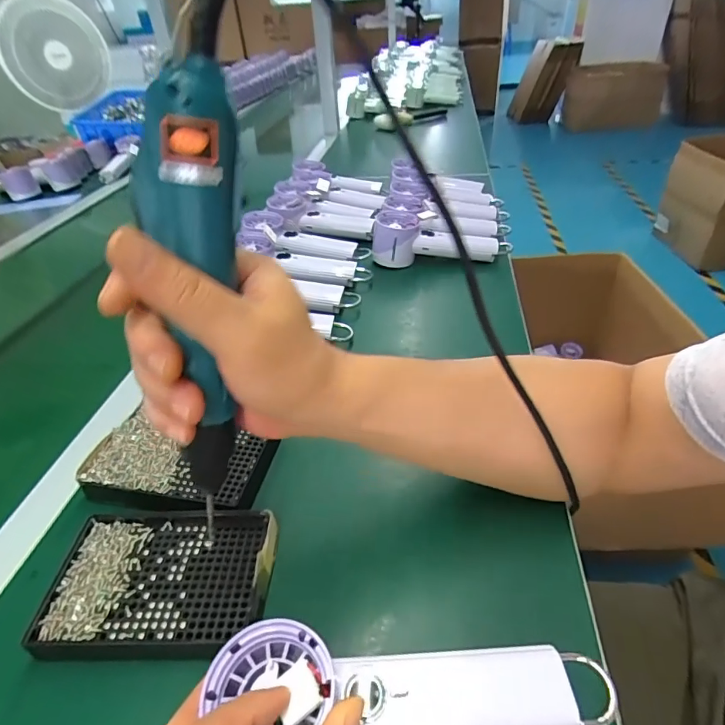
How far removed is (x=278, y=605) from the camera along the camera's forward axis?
405 millimetres

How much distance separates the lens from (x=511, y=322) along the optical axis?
0.699 m

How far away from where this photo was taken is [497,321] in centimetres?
69.5

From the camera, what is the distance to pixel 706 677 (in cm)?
34.4

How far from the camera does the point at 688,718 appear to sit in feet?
1.131

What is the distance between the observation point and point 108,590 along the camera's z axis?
30.2 cm

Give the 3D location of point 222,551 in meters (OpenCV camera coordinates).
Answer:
(-0.098, 0.132, 0.323)

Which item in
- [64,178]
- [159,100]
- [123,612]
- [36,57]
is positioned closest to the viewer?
[159,100]

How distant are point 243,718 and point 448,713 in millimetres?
96

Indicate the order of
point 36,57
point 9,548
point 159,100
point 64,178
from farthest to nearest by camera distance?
point 36,57
point 64,178
point 9,548
point 159,100

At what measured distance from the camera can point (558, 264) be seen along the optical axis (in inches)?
53.86

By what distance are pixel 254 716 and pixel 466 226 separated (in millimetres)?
650

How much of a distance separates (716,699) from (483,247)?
20.91 inches

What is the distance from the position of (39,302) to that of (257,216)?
0.853 meters

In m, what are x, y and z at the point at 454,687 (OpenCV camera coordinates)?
(0.045, 0.158, 0.224)

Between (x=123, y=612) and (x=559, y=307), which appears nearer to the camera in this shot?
(x=123, y=612)

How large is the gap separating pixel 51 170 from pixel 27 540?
3.631 feet

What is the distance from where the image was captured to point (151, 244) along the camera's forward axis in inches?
7.24

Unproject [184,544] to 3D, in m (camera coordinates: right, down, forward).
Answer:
(-0.127, 0.130, 0.328)

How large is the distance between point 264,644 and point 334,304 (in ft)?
1.306

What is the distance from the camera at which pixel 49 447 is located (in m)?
1.022

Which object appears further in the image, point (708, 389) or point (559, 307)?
point (559, 307)

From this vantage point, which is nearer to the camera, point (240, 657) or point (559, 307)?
point (240, 657)
